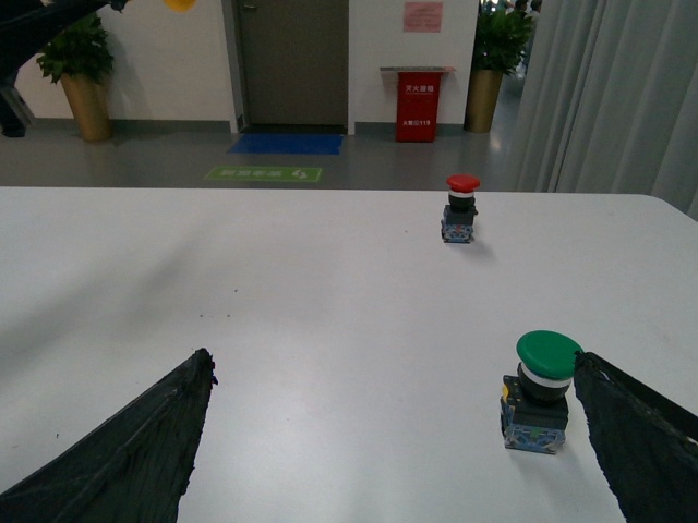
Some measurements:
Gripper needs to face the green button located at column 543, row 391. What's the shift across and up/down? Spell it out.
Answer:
Right by ten centimetres, down by eleven centimetres.
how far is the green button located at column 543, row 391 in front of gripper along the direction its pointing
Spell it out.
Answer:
Ten centimetres.
